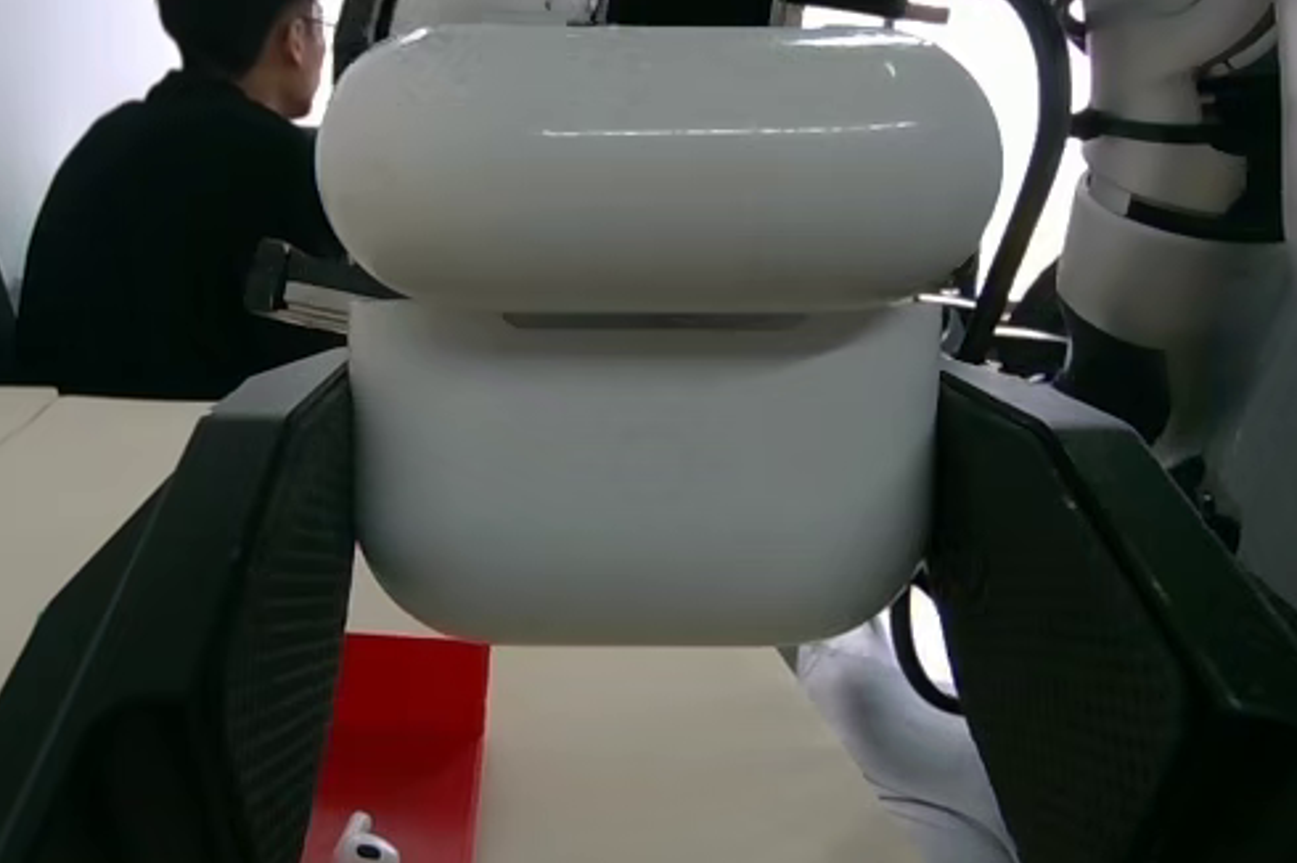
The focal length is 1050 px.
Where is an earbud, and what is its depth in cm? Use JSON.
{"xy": [363, 861], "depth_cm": 27.8}
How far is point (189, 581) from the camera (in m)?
0.065
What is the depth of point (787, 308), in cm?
8.1
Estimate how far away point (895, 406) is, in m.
0.085
